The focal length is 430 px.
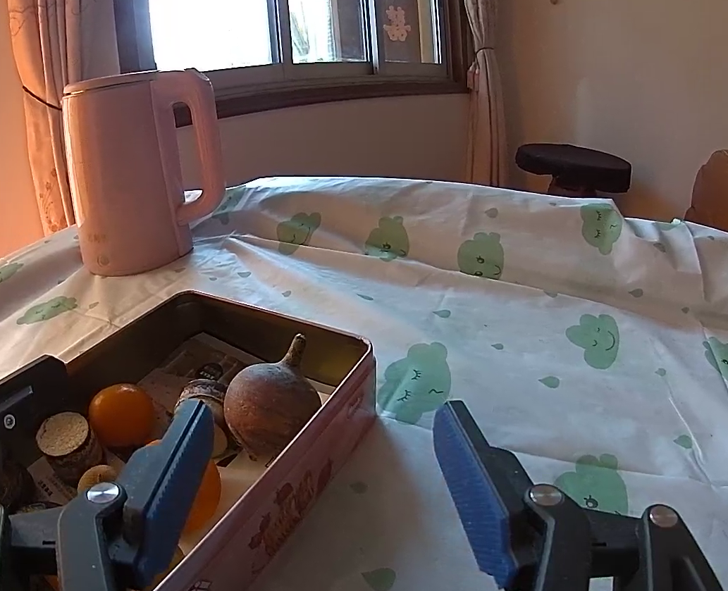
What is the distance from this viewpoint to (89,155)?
0.356 meters

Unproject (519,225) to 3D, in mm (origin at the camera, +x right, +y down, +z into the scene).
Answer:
(145, -64, 378)

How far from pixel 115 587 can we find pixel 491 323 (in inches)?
11.83

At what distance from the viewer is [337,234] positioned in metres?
0.428

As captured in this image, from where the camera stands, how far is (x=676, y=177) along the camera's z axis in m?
1.811

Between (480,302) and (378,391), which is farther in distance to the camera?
(480,302)

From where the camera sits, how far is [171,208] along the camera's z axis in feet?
1.378

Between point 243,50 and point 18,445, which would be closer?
point 18,445

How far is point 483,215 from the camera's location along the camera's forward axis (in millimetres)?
393

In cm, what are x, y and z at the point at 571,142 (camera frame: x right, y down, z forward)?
(119.7, -85.5, 215.0)

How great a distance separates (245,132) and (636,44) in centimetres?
203.1

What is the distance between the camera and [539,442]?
21.1cm

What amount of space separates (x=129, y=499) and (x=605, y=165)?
2.062m

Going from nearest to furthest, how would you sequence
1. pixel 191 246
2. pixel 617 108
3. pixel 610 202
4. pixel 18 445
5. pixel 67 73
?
pixel 18 445
pixel 610 202
pixel 191 246
pixel 67 73
pixel 617 108

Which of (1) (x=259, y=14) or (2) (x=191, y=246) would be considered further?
(1) (x=259, y=14)

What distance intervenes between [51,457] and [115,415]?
0.044 m

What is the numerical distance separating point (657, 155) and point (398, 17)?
151.6 centimetres

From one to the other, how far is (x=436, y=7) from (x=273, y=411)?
2.315 metres

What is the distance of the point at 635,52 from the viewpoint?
5.499ft

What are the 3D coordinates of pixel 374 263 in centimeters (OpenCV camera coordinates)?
(1.0, -2.9, 38.9)

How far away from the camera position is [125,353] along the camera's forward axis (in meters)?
0.240

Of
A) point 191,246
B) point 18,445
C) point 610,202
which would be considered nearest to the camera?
point 18,445

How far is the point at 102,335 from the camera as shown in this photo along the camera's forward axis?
0.993ft
